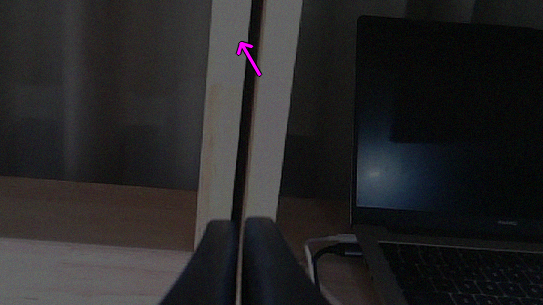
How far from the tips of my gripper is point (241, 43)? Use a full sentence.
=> The separation between the fingertips and point (241, 43) measures 16.0cm.
